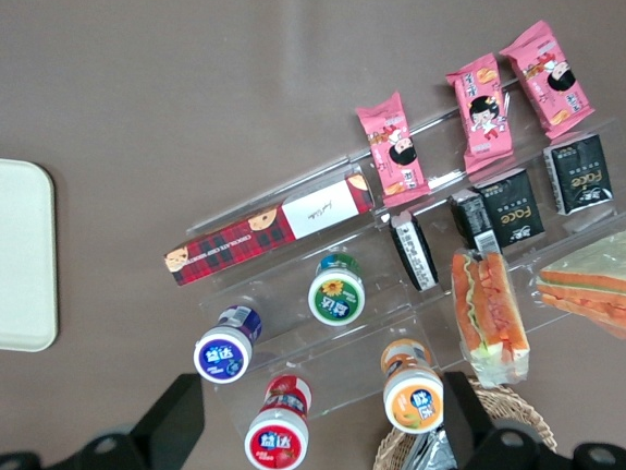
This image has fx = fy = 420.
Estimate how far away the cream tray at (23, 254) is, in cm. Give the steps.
Real span ≈ 26.8 cm
Opposite edges: (29, 163), (29, 351)
Apparent span = 351 - 163 = 188 px
Distance = focal length * real span / apparent span = 420 * 26.8 / 188 = 59.9 cm
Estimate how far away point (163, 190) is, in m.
0.557
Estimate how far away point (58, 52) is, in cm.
52.4
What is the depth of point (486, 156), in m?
0.483
